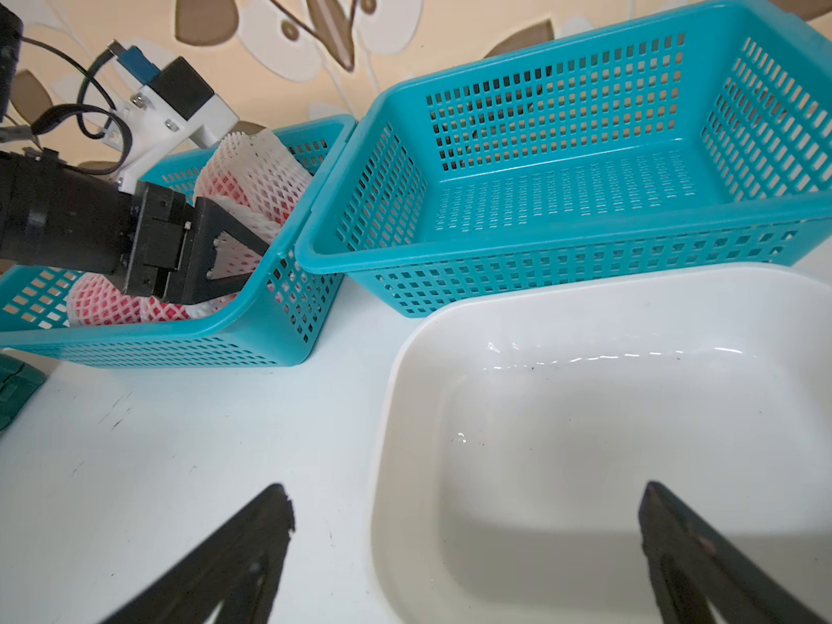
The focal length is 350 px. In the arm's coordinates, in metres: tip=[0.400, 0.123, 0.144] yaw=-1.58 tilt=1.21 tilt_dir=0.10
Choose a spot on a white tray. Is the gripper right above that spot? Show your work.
White tray: pixel (726, 382)
Going straight down, the gripper lands at: (523, 573)
Gap right in the picture ≈ 0.135 m
Gap up in the picture ≈ 0.087 m
Picture right, in the arm's axes = (cos(yaw), sin(yaw)) = (cos(-1.58), sin(-1.58)) = (-0.009, -1.000)
Picture up, in the arm's axes = (-sin(yaw), cos(yaw)) = (1.000, -0.009)
Move = gap right * picture right + gap up * picture up = 0.135 * (-0.009, -1.000) + 0.087 * (1.000, -0.009) = (0.086, -0.136) m
Target = tip + move = (0.400, 0.123) + (0.086, -0.136) = (0.486, -0.013) m
Length of the move = sqrt(0.086^2 + (-0.136)^2) = 0.161 m
Lined up (within 0.02 m)? 0.161 >= 0.02, so no
